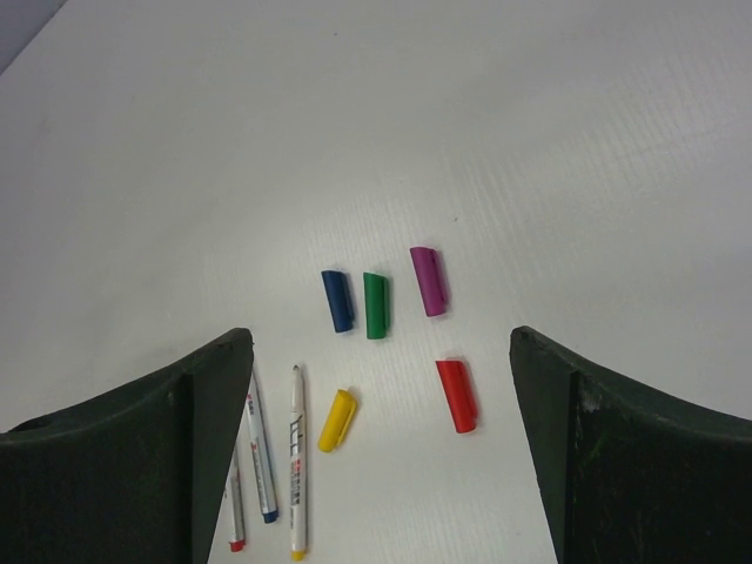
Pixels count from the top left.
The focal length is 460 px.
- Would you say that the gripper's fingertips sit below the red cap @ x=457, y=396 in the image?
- Nope.
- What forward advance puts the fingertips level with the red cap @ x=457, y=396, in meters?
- 0.032 m forward.
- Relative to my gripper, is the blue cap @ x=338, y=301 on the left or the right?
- The blue cap @ x=338, y=301? left.
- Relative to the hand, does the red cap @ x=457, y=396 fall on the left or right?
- The red cap @ x=457, y=396? right.
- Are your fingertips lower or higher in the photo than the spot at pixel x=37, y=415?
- The fingertips are higher in the photo.
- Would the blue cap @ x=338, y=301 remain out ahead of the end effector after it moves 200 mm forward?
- Nope
